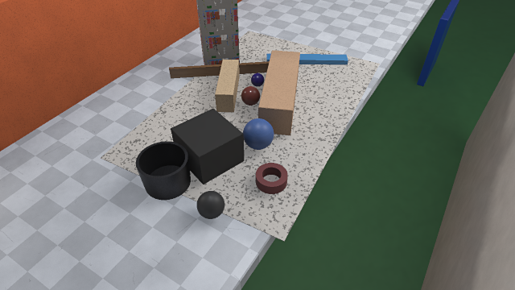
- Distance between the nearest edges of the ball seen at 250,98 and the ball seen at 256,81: 3.4 centimetres
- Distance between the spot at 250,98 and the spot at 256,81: 7.3 centimetres
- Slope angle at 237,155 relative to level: 90°
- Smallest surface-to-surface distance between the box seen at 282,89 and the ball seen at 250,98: 1.0 centimetres
